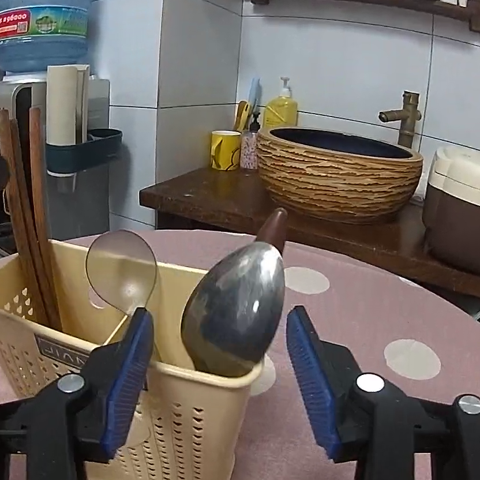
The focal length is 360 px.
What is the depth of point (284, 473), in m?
0.210
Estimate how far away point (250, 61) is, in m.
1.035
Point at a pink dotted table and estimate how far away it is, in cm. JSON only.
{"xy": [392, 315], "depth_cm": 39.9}
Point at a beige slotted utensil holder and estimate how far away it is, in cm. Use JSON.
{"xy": [161, 430], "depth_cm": 13.6}
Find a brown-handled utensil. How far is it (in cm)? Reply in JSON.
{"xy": [274, 225], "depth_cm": 15.6}
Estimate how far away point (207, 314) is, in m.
0.129
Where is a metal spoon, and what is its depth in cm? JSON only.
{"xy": [236, 309], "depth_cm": 12.4}
